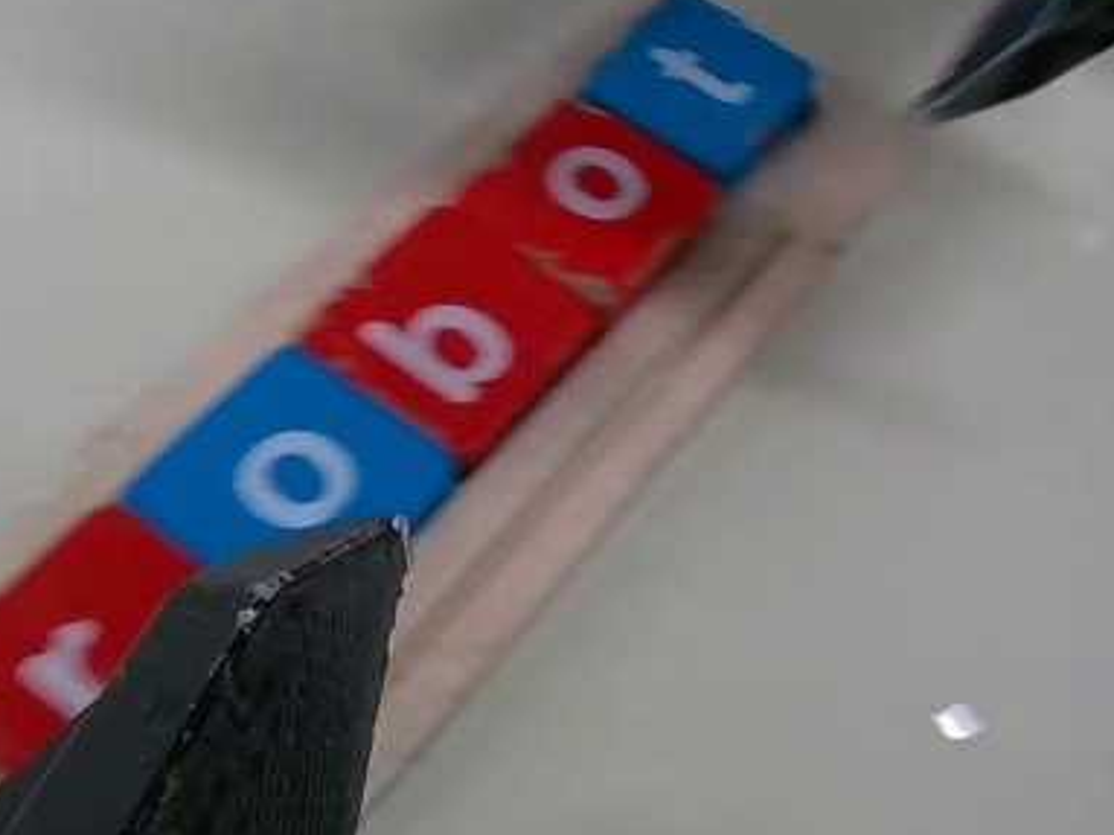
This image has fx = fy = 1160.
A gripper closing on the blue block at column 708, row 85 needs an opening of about 32 mm.
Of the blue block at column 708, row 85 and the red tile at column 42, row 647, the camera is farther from the blue block.
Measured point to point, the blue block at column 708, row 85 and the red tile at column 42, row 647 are 136 mm apart.
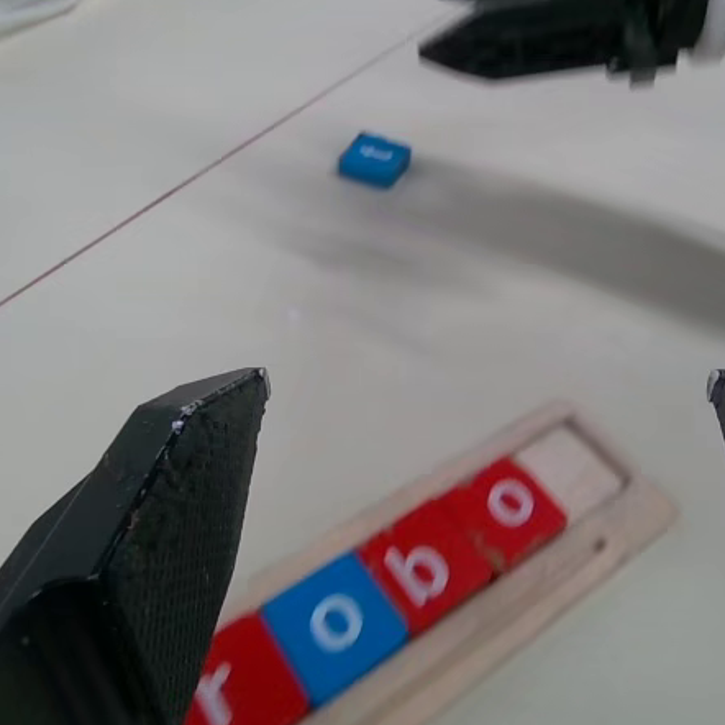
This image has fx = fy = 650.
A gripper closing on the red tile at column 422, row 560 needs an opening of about 31 mm.
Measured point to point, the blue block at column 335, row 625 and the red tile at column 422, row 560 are 32 mm apart.
